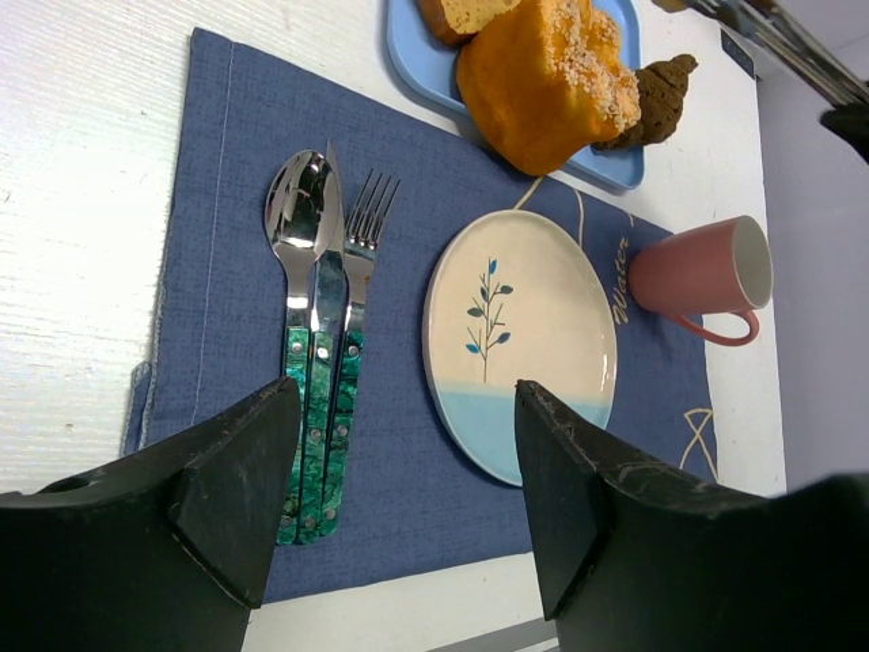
- Should the hand be moved left or right to match up with the bread at (547, 88)?
- I'd say right.
- How far away from the viewer does the bread at (547, 88) sit, in m?
- The bread at (547, 88) sits about 0.343m away.
